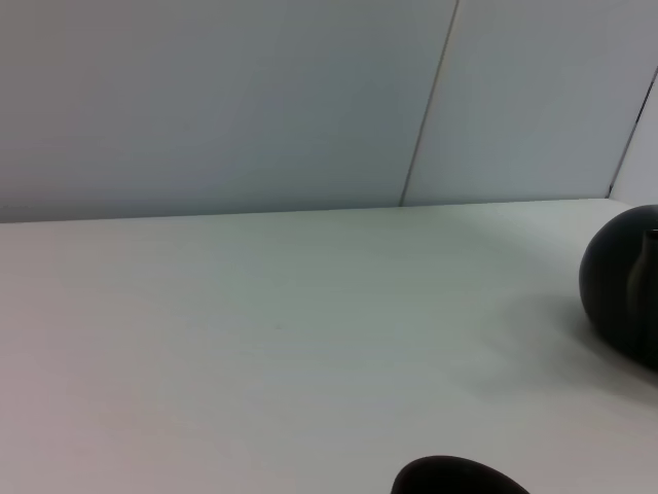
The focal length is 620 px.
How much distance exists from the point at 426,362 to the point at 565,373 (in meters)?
0.09

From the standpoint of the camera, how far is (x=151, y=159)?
43.1 centimetres

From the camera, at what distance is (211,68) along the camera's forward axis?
42.9cm

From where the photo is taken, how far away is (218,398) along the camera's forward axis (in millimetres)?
265

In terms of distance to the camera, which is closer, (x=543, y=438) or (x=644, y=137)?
(x=543, y=438)

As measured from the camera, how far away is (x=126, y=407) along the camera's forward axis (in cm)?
24.8

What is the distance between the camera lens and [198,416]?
0.25 meters

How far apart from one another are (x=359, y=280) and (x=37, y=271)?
0.630ft

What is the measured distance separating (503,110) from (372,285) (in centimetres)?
31.8

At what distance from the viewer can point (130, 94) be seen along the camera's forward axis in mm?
404

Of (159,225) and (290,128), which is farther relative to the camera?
(290,128)

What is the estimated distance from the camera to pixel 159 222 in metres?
0.43

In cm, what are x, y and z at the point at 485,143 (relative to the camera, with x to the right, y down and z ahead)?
(16.7, -10.8, 64.3)

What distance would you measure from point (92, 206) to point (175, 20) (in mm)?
133

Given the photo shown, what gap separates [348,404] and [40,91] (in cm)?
25.8

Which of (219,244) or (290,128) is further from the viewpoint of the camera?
(290,128)

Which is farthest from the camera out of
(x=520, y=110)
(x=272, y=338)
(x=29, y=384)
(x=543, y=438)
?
(x=520, y=110)

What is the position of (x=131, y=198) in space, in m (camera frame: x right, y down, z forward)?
(-0.132, -0.035, 0.435)

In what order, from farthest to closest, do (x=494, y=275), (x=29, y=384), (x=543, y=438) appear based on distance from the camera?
(x=494, y=275)
(x=543, y=438)
(x=29, y=384)

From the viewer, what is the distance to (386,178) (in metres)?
0.58

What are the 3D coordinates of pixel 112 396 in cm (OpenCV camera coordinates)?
(-8.4, 5.9, 25.2)

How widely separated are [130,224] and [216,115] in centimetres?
9.8

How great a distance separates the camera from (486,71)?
596 millimetres
